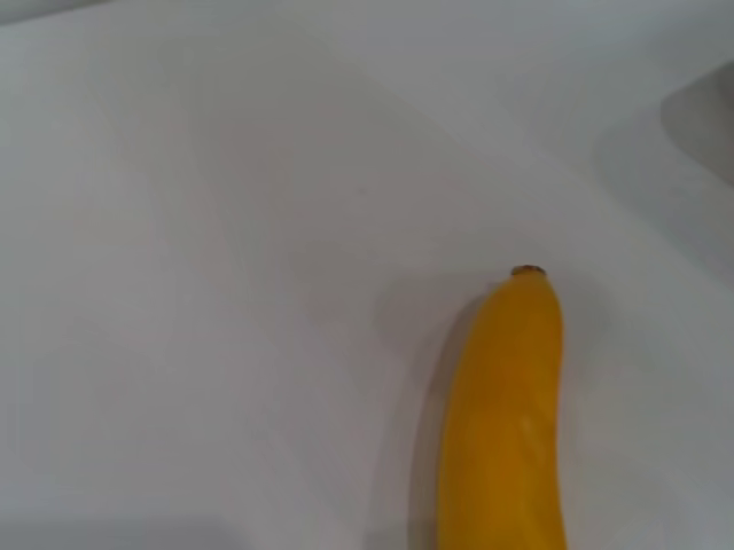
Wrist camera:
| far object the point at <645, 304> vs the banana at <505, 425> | The point at <645, 304>. |
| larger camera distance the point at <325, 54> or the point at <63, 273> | The point at <325, 54>. |
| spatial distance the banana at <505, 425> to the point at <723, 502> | 0.11 m. |
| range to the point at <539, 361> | 0.26 m. |
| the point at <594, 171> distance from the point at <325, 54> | 0.17 m. |
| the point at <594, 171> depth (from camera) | 0.39 m. |
